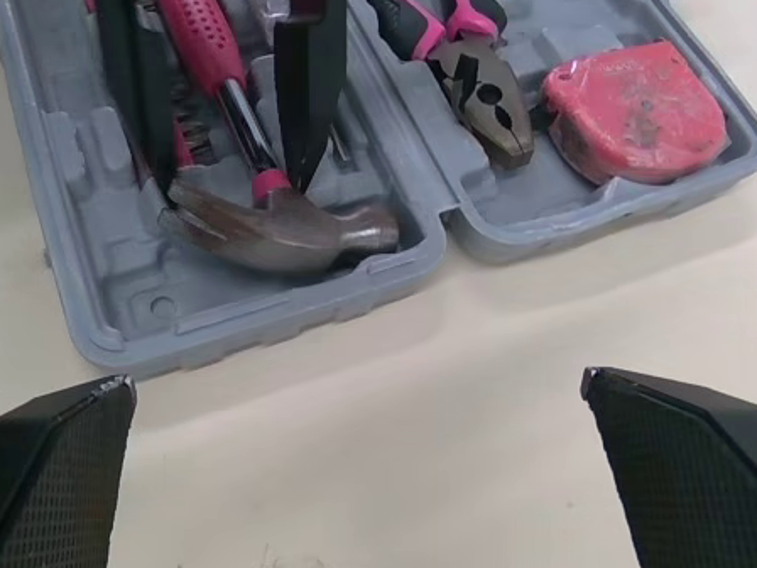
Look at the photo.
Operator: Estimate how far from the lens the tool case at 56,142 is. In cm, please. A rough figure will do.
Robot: around 23 cm
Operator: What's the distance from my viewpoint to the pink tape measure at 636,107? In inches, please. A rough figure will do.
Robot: around 9 in
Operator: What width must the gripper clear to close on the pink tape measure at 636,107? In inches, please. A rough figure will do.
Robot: around 2 in
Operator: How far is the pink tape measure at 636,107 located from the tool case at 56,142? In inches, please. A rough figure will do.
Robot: around 8 in
